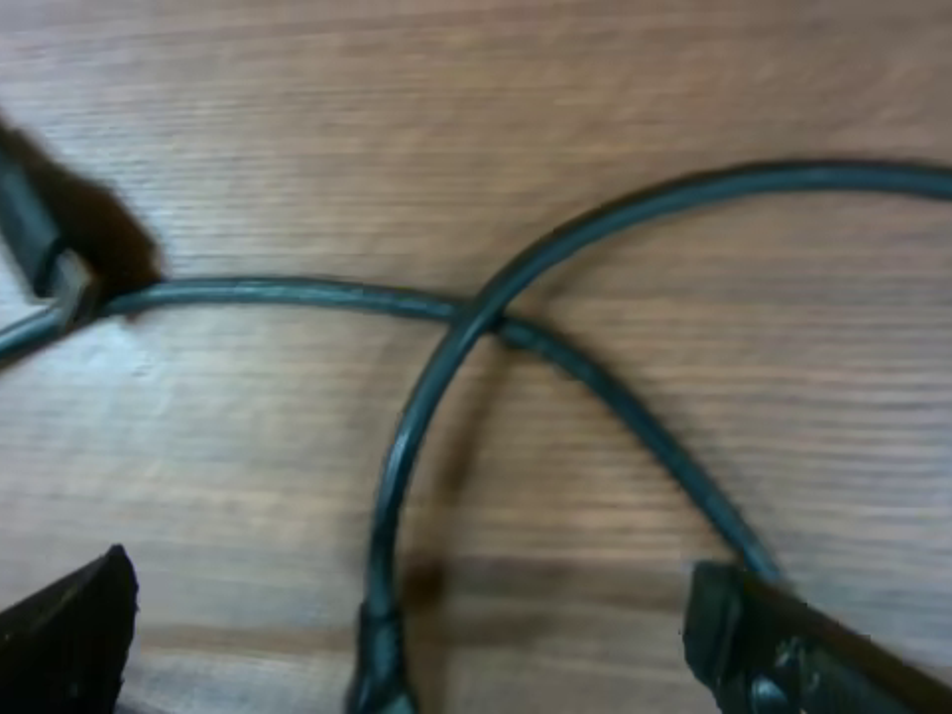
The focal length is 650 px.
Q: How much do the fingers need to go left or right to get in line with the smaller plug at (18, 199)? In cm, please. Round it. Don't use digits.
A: Eight centimetres left.
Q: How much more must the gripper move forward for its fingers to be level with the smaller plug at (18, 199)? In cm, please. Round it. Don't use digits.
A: Six centimetres.
